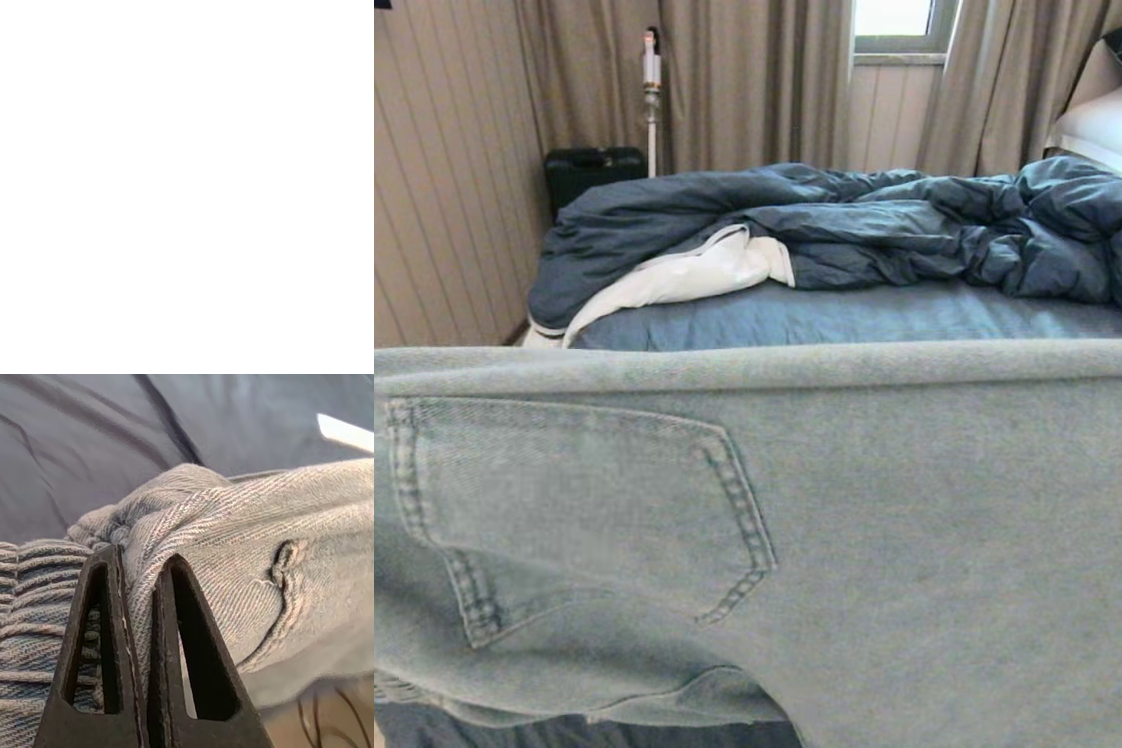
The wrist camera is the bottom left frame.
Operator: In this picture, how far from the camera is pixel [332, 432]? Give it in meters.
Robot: Close to 1.207 m.
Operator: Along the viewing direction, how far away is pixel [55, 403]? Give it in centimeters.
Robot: The depth is 71.8 cm.
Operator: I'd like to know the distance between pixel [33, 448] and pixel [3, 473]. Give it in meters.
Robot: Somewhere around 0.070 m.
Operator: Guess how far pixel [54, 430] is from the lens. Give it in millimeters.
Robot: Approximately 688 mm.
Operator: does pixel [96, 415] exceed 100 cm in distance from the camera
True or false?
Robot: false
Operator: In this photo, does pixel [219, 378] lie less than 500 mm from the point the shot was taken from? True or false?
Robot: false
